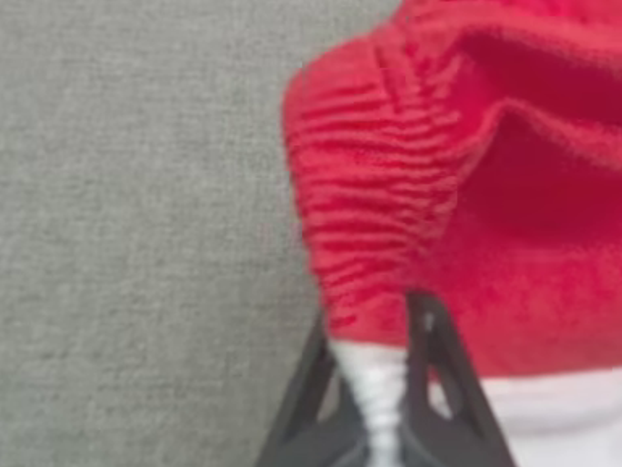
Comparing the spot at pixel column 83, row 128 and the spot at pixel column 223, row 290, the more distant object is the spot at pixel column 83, row 128.
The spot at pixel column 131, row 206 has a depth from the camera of 17.9 cm.
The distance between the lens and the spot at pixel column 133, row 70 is 21.3 cm.
